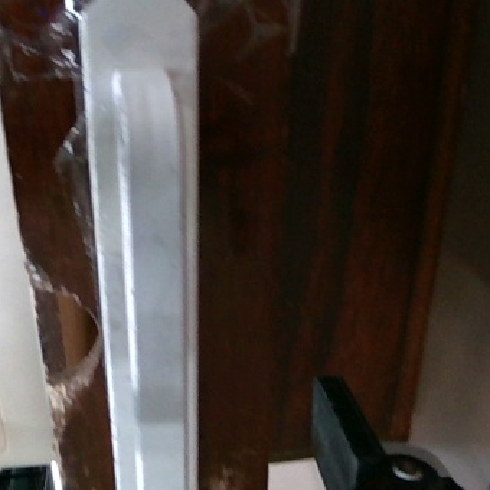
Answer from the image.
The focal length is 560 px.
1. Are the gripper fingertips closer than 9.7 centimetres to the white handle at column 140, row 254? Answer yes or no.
yes
